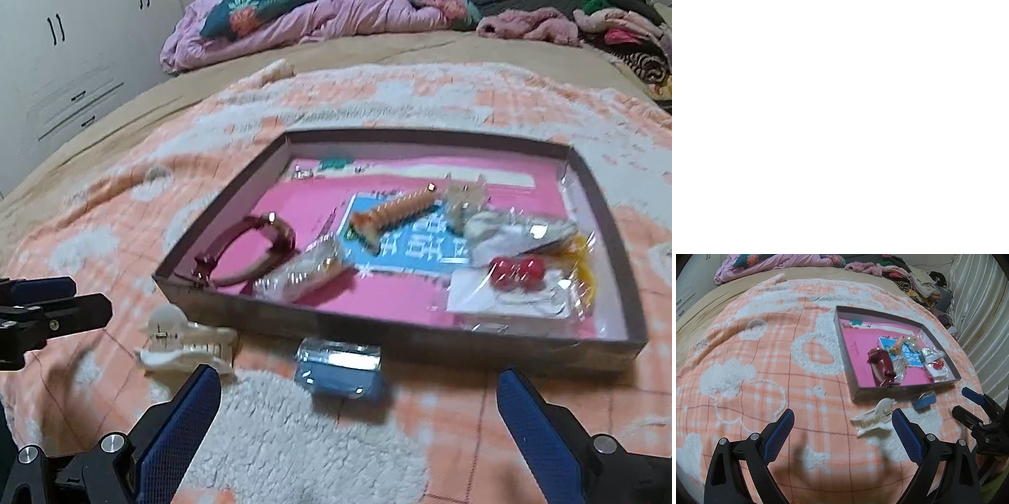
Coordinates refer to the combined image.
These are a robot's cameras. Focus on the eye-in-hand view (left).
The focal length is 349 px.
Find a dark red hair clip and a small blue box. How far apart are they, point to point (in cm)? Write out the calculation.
Dark red hair clip: pixel (254, 248), depth: about 27.1 cm
Small blue box: pixel (342, 369), depth: about 16.5 cm
Gap across the image: about 10.1 cm
Depth gap = 27.1 - 16.5 = 10.6 cm
Distance = sqrt(gap across the image^2 + depth gap^2) = sqrt(10.1^2 + 10.6^2) = 14.6 cm
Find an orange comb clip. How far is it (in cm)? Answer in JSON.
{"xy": [395, 210], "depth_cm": 26.1}
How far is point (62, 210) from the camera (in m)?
0.410
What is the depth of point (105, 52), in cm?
152.4
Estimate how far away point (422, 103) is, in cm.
47.3
